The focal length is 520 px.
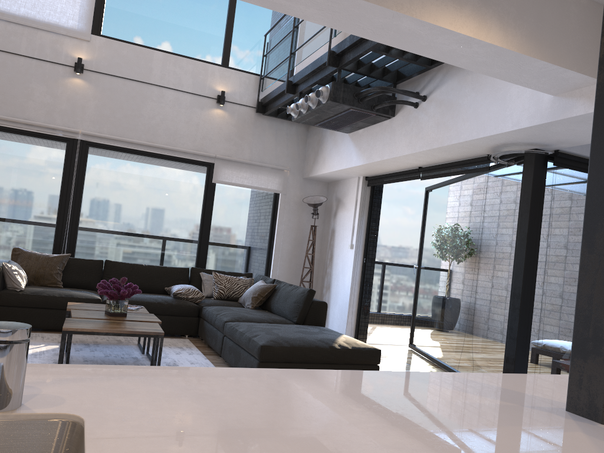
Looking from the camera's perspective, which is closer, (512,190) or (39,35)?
(512,190)

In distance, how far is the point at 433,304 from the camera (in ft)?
19.7

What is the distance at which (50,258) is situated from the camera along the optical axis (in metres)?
5.47

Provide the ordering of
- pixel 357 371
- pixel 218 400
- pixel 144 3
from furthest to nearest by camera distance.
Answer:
pixel 144 3, pixel 357 371, pixel 218 400

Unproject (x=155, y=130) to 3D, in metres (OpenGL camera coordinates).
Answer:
(-1.82, 1.29, -6.48)

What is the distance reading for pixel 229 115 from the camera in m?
6.84

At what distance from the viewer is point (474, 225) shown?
5.17 meters

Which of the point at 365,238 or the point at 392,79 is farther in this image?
the point at 365,238

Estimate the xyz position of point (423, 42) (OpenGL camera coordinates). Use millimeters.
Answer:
(658, 1042, -2840)

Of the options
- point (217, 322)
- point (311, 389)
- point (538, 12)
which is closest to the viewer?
point (311, 389)

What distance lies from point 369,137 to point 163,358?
309 cm

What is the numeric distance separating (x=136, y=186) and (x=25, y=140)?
4.31 feet

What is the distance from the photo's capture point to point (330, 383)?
125cm

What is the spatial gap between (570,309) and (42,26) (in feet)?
20.4

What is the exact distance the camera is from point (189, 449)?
760mm

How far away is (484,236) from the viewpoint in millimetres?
4924

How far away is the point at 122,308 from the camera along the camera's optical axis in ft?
13.5

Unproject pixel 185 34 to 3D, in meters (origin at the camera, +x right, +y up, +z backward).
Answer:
(-1.49, 2.55, -6.68)

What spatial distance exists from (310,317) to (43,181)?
357 centimetres

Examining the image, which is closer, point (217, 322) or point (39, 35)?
point (217, 322)

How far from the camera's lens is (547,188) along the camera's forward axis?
14.0ft

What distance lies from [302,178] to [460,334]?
3.14 meters

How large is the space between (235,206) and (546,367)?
421 cm
